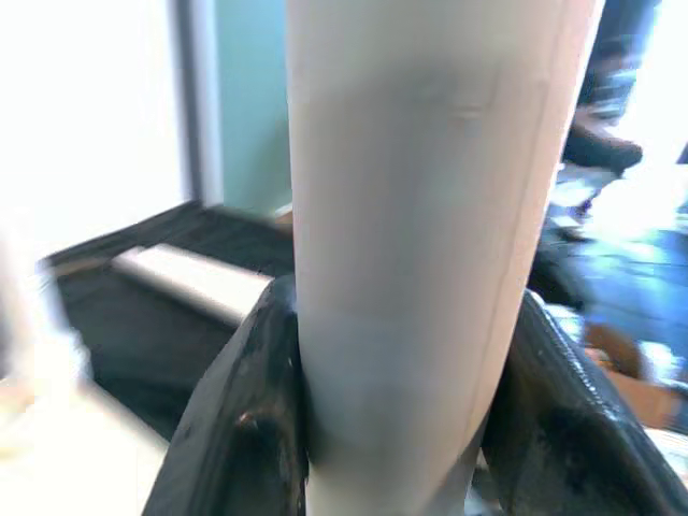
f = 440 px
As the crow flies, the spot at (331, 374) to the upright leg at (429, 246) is 2.4 centimeters.
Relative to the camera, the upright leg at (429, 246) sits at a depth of 5.2 centimeters.
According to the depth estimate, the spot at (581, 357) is 6.1 centimeters from the camera.
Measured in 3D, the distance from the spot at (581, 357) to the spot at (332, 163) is 4.4 centimeters.
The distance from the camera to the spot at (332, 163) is 5.4 centimeters.
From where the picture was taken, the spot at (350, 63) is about 5.1 centimeters away.
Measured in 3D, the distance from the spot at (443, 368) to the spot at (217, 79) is 89.0 centimeters.
